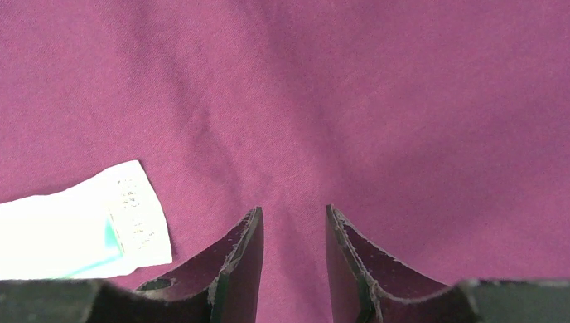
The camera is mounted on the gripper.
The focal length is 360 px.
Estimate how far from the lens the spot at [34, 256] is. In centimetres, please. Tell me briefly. The distance from the camera to the spot at [34, 256] is 19.6 centimetres.
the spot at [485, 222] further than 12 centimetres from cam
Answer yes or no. Yes.
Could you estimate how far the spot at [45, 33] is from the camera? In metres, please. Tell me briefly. The depth of the spot at [45, 33] is 0.177 metres.
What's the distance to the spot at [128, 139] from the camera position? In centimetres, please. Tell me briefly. Looking through the camera, the spot at [128, 139] is about 18.8 centimetres away.
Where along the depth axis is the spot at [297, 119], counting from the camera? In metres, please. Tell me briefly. The distance between the lens and the spot at [297, 119] is 0.189 metres.
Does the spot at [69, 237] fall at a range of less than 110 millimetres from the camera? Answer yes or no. No.
